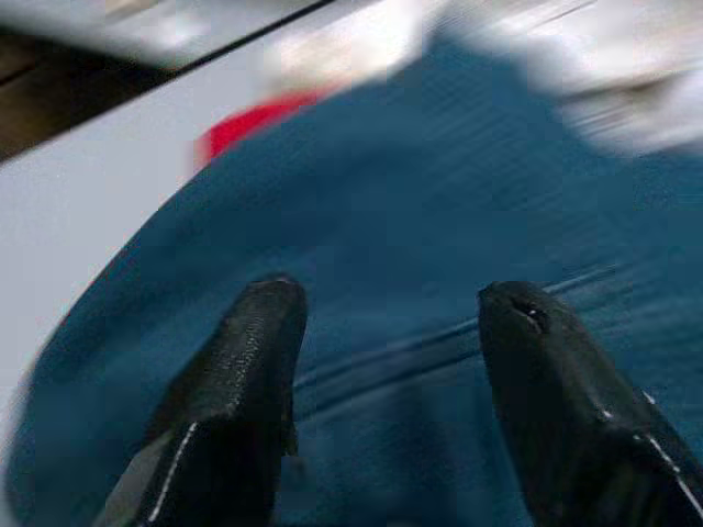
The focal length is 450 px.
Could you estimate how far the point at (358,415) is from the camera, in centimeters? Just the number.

10.9

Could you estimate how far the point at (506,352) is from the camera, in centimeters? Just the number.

8.1

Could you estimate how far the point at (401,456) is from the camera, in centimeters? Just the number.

10.5

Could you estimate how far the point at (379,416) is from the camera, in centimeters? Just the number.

10.9

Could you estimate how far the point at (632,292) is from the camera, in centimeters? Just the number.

10.5

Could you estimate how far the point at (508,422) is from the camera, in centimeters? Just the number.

7.9

